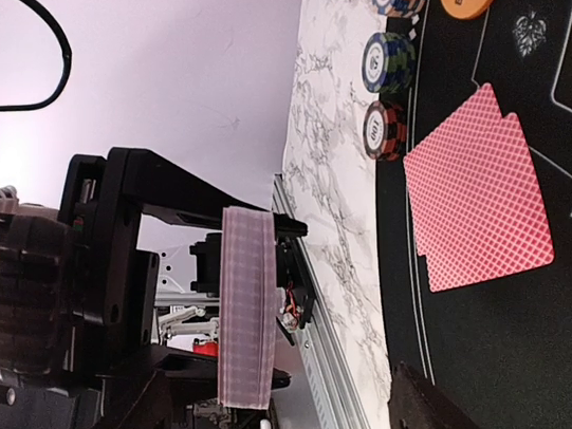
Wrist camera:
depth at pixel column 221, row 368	10 cm.
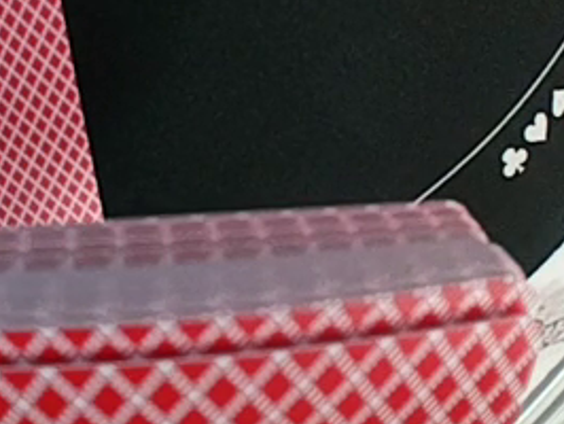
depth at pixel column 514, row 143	19 cm.
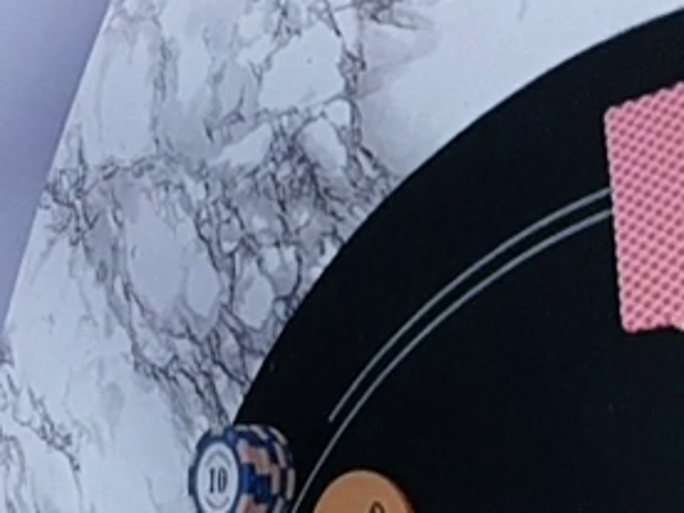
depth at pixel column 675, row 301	20 cm.
